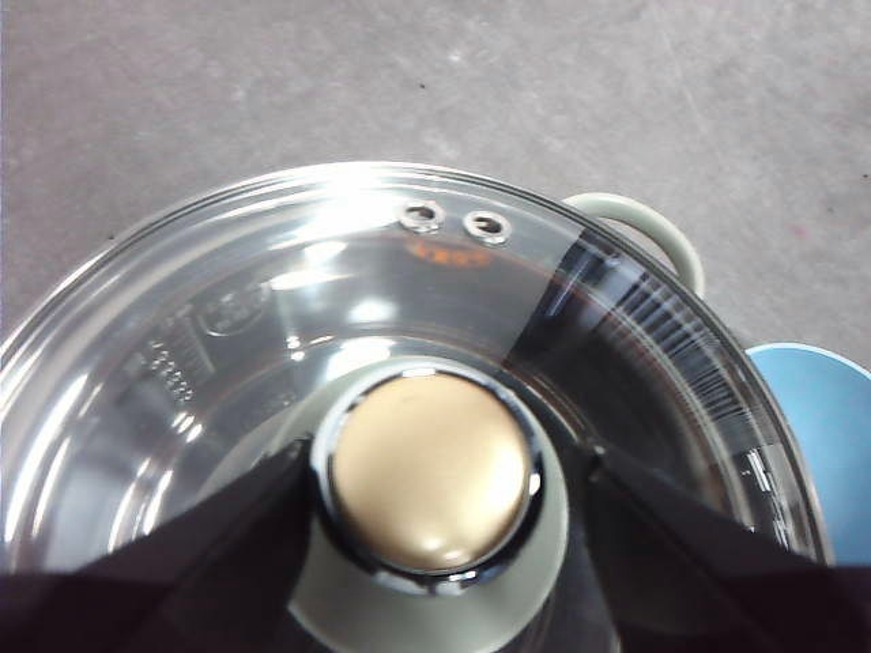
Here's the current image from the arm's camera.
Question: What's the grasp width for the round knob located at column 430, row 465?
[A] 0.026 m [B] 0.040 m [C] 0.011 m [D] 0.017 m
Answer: [B]

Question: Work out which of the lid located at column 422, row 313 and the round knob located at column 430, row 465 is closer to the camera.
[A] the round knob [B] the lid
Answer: [A]

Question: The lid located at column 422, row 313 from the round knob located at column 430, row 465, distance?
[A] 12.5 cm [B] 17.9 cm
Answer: [A]

